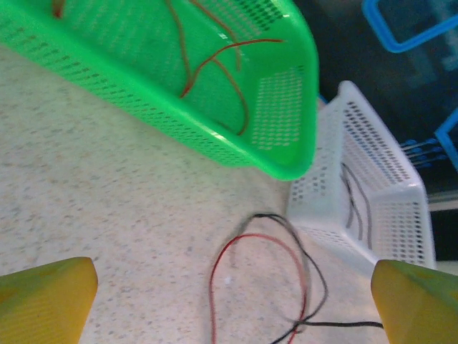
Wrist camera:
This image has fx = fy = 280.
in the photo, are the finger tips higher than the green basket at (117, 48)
No.
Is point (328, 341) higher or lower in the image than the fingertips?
In the image, point (328, 341) appears lower than the fingertips.
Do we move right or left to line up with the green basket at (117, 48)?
Pretty sure it's left.
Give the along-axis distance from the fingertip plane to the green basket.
About 24.5 cm, forward only.
